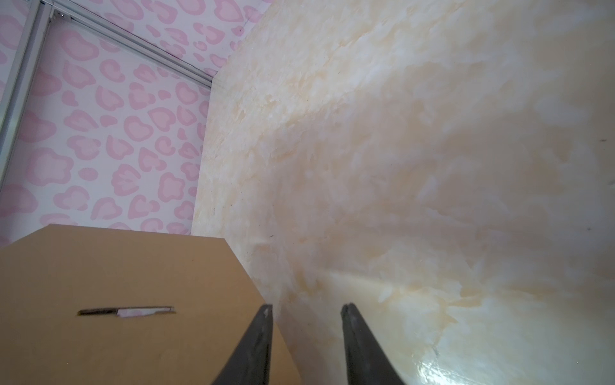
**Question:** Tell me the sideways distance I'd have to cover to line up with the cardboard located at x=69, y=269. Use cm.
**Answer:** 16.7 cm left.

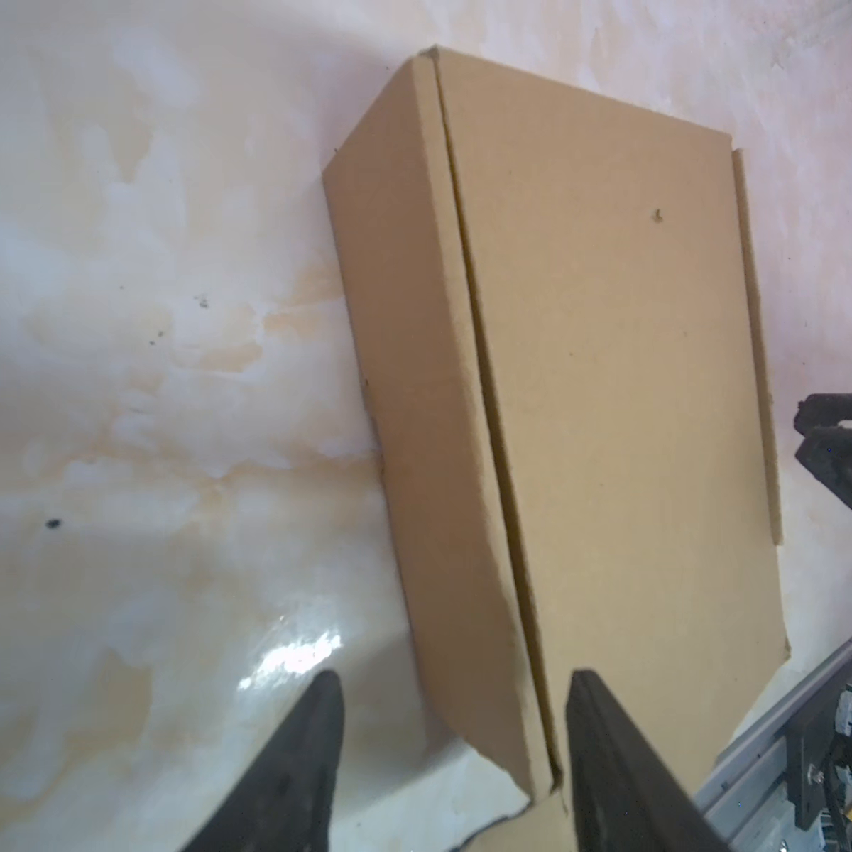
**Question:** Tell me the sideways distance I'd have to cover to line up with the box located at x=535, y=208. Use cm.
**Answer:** 2.1 cm right.

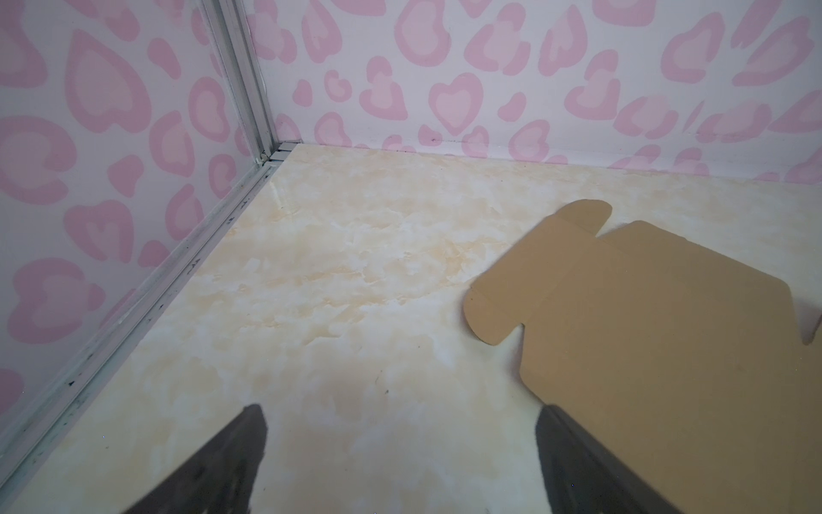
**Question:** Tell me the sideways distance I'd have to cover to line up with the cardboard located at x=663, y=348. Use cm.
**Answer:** 20.0 cm right.

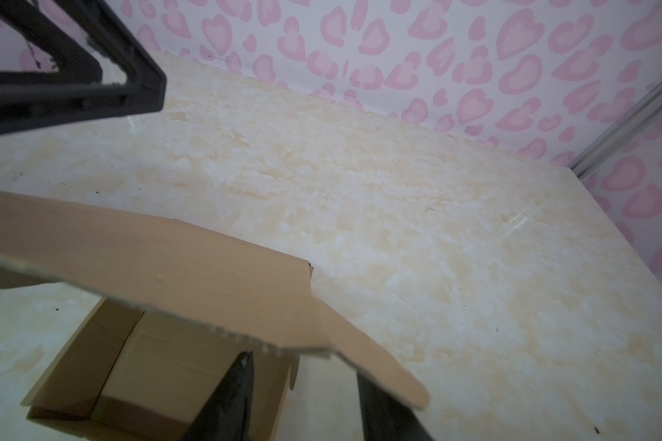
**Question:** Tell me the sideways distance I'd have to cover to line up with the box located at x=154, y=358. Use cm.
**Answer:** 13.2 cm left.

